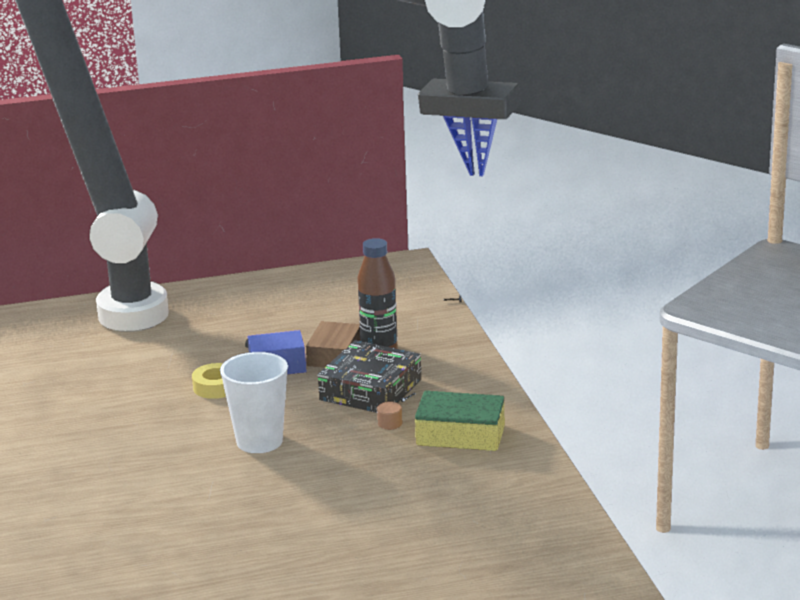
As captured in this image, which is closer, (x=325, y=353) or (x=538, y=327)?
(x=325, y=353)

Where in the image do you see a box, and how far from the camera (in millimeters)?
(369, 376), 2200 millimeters

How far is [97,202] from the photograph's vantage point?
235.5 centimetres

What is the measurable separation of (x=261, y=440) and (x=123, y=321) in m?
0.379

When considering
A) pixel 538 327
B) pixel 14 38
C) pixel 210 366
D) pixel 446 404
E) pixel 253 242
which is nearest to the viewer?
pixel 446 404

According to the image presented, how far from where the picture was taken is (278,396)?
2093 millimetres

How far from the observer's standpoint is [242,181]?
2.686 m

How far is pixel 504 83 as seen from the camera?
2.248 m

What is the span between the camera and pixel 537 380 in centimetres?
402.3

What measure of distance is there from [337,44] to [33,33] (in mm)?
3680

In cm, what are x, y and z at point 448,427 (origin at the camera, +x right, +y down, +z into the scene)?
(5.6, 14.7, 210.2)

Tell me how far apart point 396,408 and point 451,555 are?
284mm

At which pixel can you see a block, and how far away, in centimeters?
[282,347], 227.7 centimeters

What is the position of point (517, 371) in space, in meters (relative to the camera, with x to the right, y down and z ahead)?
(0.261, 0.159, 4.063)

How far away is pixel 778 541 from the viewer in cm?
342.6

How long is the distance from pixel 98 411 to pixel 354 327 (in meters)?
0.344

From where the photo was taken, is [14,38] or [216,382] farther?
[14,38]

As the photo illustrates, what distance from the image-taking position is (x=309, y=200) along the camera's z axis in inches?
107.31

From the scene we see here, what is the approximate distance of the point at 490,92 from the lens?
2.227 metres
